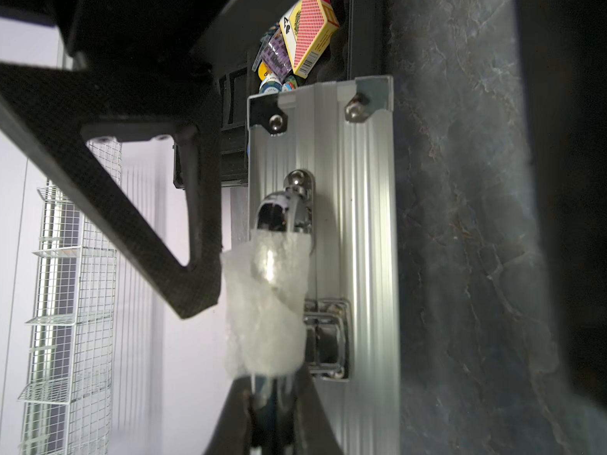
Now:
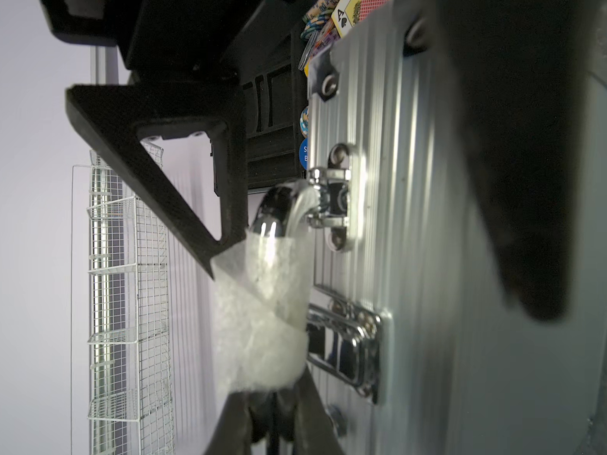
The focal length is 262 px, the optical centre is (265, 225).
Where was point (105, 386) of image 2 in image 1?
[43, 371]
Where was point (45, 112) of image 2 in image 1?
hidden
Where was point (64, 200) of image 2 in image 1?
[17, 179]
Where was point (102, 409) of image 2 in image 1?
[38, 394]
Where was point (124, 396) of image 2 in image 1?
[63, 382]
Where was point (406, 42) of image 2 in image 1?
moved
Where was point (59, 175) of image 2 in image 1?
[14, 153]
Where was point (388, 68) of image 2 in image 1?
moved
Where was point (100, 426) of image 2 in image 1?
[34, 411]
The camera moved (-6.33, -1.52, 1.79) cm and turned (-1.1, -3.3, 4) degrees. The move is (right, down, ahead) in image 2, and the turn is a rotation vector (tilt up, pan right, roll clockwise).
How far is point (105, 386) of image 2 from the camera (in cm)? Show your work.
Match in image 1: (43, 371)
Lens distortion: small, but non-square pixels can throw off triangulation
Depth ~ 51.5 cm
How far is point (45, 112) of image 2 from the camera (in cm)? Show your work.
Match in image 1: hidden, so can't triangulate
Depth ~ 54.6 cm
